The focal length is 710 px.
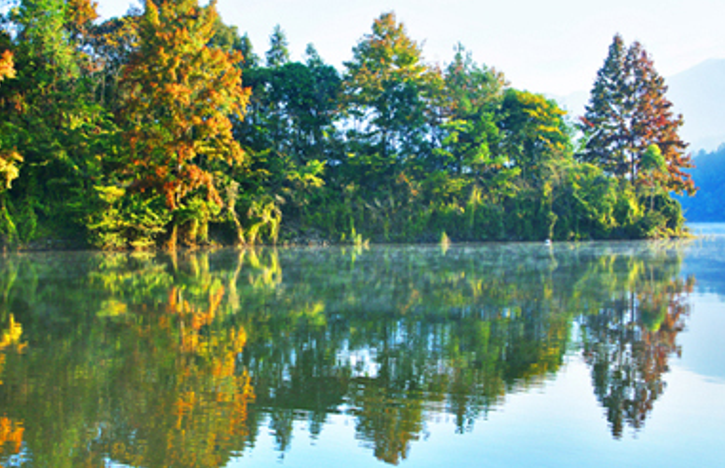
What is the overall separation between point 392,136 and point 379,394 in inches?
1246

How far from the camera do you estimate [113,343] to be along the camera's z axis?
24.6 feet

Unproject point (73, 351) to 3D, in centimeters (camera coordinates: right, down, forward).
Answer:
(-290, 117, 704)

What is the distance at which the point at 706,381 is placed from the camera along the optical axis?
6033 mm

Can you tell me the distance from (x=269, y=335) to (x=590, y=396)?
3812 mm

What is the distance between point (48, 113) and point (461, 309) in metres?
24.1

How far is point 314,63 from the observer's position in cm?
3610

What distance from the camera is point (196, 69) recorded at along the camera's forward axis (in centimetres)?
2642

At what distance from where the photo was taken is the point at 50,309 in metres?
10.2

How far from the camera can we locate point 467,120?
3639 cm

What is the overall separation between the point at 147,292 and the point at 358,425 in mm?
8891

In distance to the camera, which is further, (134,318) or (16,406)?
(134,318)

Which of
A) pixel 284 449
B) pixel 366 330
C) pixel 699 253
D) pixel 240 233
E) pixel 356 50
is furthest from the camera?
pixel 356 50

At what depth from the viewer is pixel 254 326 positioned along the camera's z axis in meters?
8.71

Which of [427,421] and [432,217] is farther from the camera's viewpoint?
[432,217]

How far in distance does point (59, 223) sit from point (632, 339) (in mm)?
24463

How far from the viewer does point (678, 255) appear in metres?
24.2

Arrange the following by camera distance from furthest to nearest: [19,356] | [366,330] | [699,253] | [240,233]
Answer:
[240,233]
[699,253]
[366,330]
[19,356]

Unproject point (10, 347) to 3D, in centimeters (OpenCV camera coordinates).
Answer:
(-361, 116, 719)

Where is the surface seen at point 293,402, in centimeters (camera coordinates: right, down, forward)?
(-51, 125, 524)

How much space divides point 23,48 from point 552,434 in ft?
95.5

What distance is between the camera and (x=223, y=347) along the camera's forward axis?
7.32m

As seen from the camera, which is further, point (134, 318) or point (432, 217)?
point (432, 217)
